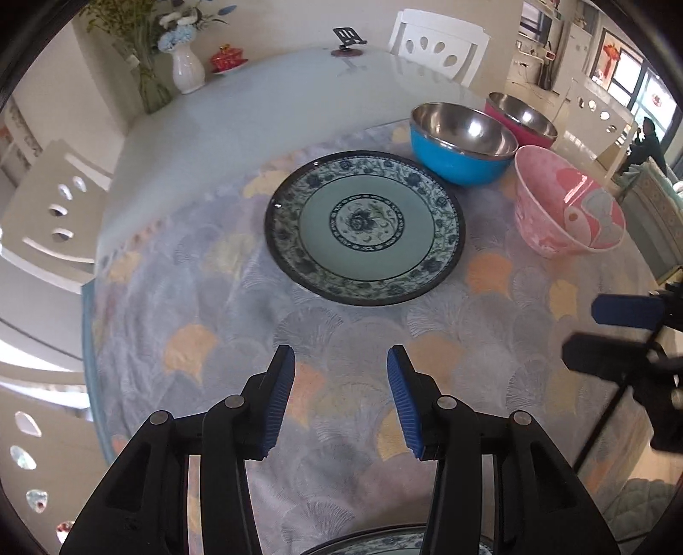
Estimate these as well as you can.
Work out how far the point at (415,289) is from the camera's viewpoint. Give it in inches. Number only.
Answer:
7.5
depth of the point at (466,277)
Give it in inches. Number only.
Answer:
8.1
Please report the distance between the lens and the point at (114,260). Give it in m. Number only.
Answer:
0.233
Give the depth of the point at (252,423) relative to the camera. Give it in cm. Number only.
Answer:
7.0
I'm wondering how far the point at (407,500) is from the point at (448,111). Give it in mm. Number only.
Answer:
378
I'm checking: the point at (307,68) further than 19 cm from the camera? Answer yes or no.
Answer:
yes
